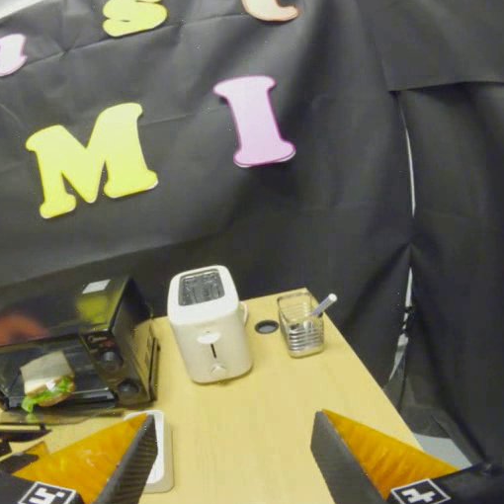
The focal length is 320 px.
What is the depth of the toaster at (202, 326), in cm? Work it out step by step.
Actual size ≈ 11.9 cm
Edges: (174, 335), (246, 314)
Size in the image = √((246 - 174)² + (335 - 314)²) = 75 px
Distance from the camera = focal length · actual size / size in the image = 320 · 11.9 / 75 = 50.8 cm
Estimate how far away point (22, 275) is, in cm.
83.5
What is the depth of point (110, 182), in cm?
78.2
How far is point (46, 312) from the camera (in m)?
0.52
